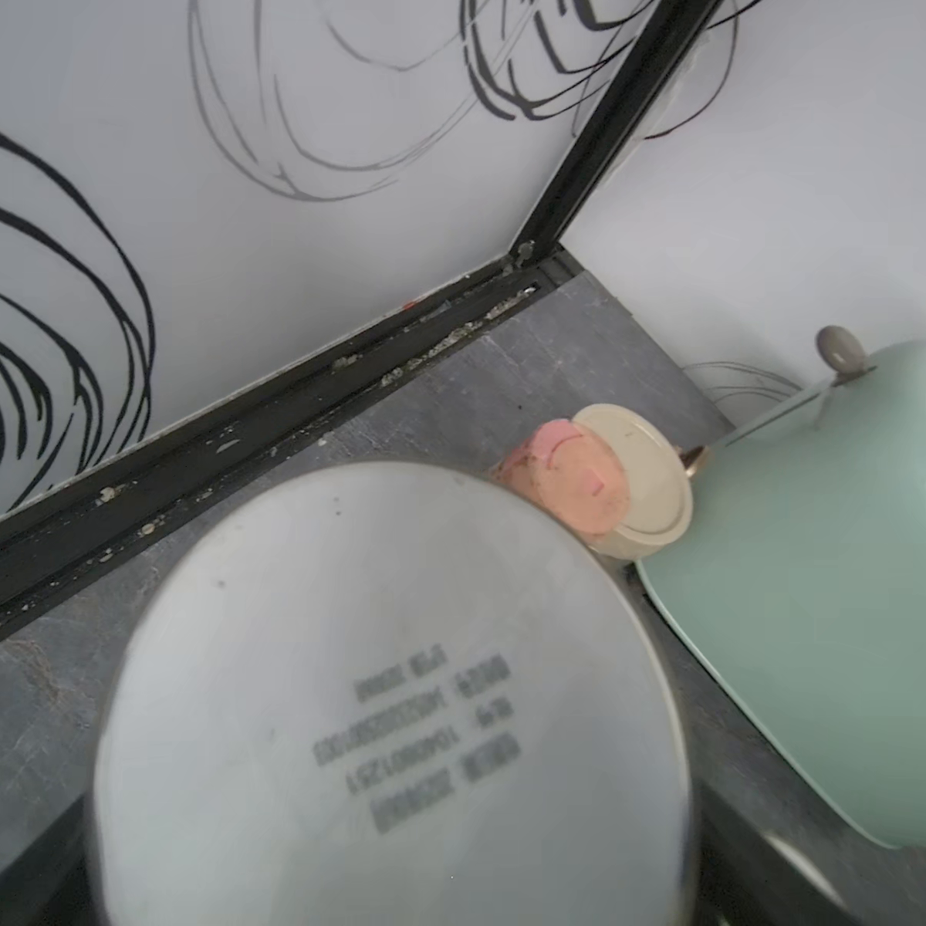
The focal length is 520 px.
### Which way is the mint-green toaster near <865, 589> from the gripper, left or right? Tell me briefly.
Easy: right.

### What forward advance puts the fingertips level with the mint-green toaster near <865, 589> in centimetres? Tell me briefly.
About 12.0 cm, forward only.

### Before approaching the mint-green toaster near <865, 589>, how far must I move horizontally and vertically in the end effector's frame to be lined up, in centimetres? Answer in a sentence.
Go 21.1 cm to the right and 6.0 cm down.

